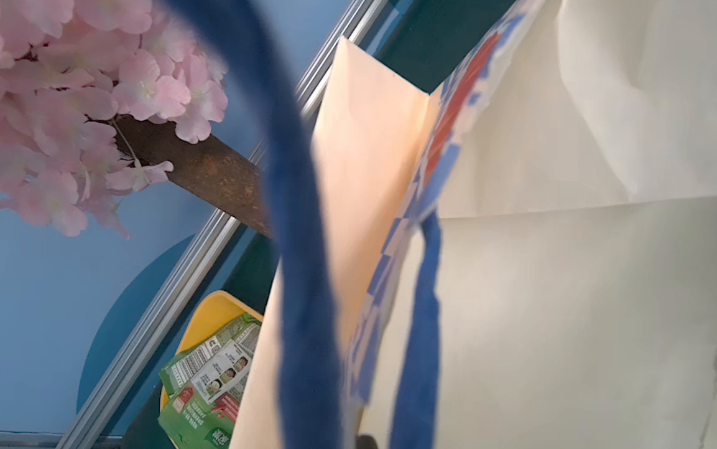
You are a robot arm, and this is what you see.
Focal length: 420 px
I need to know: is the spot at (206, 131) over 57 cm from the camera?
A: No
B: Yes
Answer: A
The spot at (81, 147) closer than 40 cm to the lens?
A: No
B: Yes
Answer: B
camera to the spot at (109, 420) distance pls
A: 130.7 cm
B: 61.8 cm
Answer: B
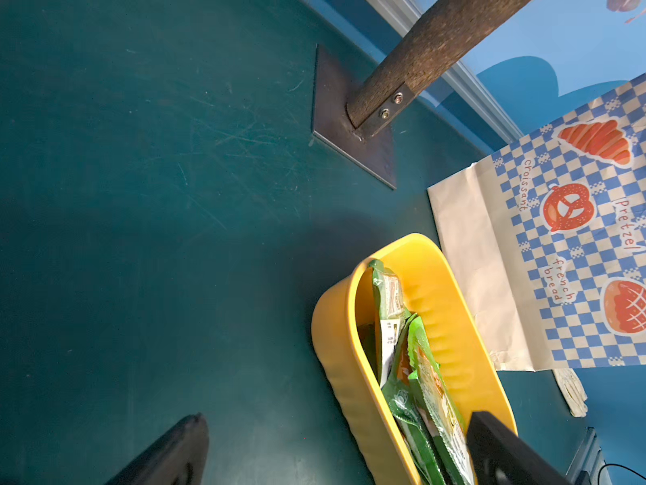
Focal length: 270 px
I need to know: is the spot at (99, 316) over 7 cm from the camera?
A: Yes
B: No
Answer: A
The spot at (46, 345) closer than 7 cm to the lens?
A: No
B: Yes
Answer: A
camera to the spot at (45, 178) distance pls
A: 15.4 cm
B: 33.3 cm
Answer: A
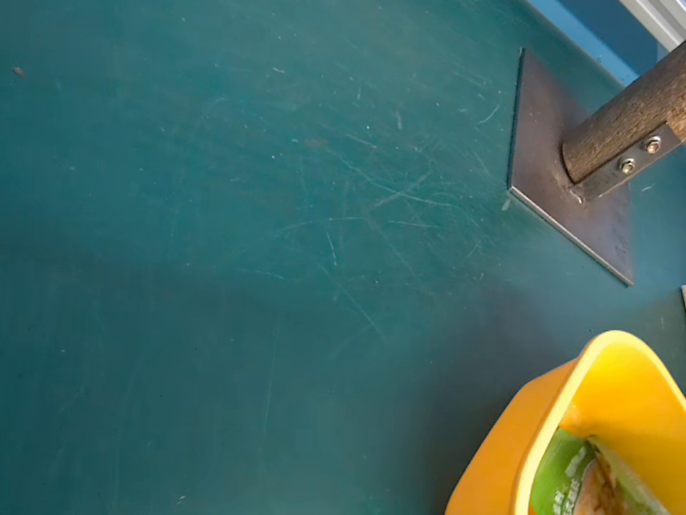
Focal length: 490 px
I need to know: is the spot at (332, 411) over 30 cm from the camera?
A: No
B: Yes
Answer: A
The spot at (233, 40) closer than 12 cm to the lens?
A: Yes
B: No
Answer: B
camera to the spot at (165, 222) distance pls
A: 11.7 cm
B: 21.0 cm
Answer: B
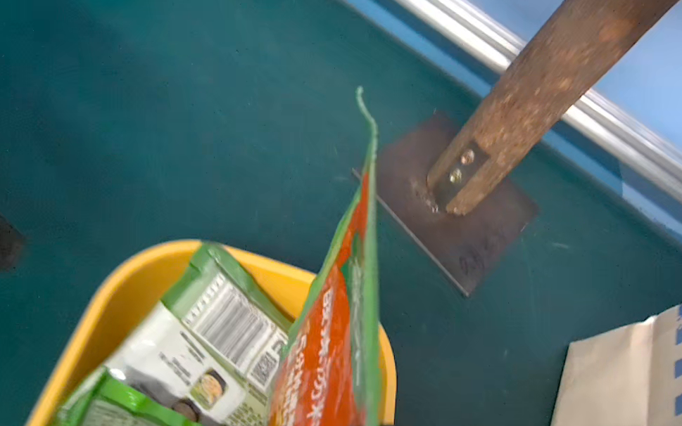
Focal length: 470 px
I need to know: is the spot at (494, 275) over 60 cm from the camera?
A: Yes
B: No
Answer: B
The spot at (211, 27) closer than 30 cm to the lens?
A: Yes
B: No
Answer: B
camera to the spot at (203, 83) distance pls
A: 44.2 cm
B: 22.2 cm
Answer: A
